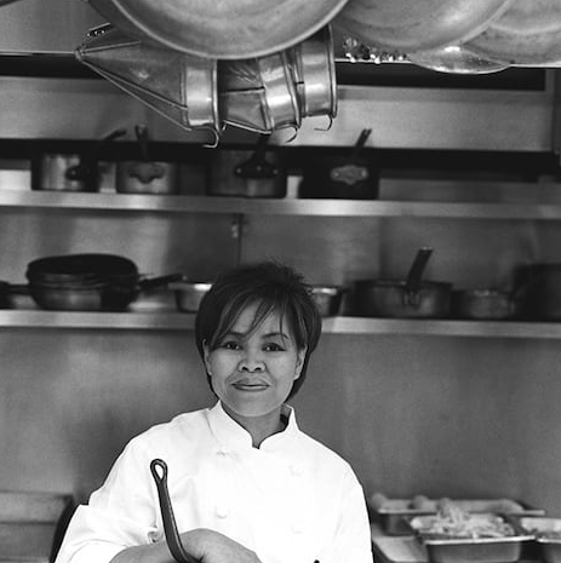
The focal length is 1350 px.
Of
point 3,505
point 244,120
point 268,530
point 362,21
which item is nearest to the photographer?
point 362,21

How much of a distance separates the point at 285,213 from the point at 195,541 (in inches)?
68.2

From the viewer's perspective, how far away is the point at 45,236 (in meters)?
4.26

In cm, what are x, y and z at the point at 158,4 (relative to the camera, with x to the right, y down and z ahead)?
(-11, -26, 127)

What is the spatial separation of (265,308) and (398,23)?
4.58ft

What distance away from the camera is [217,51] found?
1301 mm

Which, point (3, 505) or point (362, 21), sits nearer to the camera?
point (362, 21)

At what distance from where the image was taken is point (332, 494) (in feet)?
9.18

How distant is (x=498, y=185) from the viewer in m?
4.25

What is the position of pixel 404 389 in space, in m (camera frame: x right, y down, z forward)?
(0.40, 0.35, 4.31)

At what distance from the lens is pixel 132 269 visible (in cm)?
393

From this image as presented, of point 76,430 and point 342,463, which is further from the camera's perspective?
point 76,430

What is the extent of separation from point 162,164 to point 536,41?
2469mm

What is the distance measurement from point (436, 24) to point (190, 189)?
2.91m

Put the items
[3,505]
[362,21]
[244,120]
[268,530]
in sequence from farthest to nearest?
1. [3,505]
2. [268,530]
3. [244,120]
4. [362,21]

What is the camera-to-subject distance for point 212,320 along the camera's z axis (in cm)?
277

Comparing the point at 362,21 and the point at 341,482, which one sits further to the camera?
the point at 341,482

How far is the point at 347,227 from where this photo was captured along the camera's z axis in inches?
170

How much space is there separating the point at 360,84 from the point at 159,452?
182cm

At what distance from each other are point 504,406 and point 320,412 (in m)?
0.59

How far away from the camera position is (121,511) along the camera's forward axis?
2.66 metres

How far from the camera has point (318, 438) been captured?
4.28 m

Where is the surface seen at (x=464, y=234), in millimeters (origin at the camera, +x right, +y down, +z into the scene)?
(593, -152, 4353)
